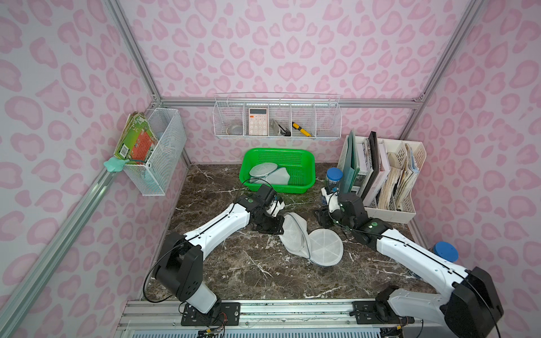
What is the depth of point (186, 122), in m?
1.07
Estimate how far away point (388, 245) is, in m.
0.53
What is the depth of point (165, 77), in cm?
89.5
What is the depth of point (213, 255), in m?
0.89
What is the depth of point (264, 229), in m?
0.74
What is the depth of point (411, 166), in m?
0.85
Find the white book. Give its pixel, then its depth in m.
(383, 156), 0.890 m
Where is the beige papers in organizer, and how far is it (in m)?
(403, 169), 0.852 m
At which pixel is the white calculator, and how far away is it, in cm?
(258, 126), 96.4 cm
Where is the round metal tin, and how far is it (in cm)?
(236, 129), 94.6 cm
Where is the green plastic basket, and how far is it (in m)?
(288, 169), 1.197 m
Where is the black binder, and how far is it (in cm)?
(373, 143), 86.5 cm
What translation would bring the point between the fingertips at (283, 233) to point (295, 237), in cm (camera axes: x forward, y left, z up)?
3.2, -5.2, -2.1
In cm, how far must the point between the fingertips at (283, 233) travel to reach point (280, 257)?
12.6
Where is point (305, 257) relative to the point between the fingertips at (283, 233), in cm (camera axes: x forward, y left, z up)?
3.1, -9.3, -10.3
